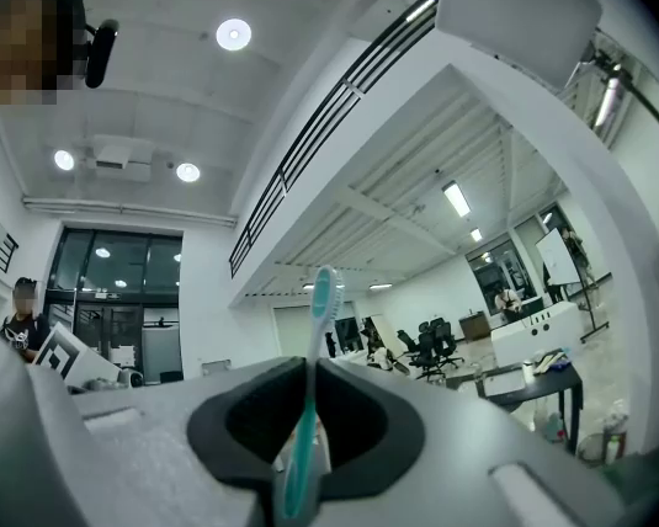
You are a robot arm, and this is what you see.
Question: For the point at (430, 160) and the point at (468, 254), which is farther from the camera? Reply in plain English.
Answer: Ranking the point at (430, 160) and the point at (468, 254) by depth, the farther comes out as the point at (468, 254).

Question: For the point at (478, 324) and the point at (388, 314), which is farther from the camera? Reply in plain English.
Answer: Ranking the point at (478, 324) and the point at (388, 314) by depth, the farther comes out as the point at (388, 314).

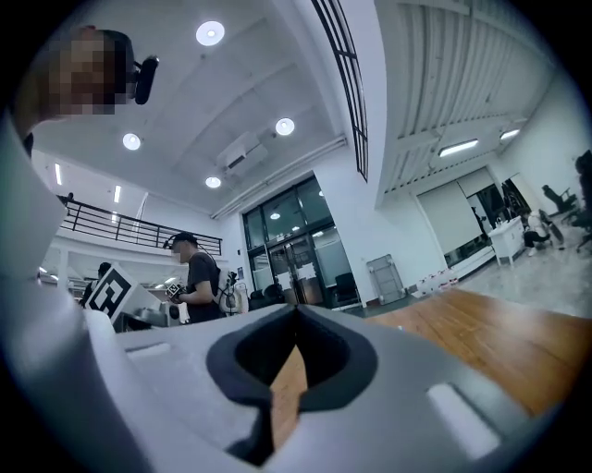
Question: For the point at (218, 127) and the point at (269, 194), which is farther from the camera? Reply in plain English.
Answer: Ranking the point at (218, 127) and the point at (269, 194) by depth, the farther comes out as the point at (269, 194).

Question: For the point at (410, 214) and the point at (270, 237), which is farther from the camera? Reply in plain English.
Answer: Ranking the point at (410, 214) and the point at (270, 237) by depth, the farther comes out as the point at (270, 237).

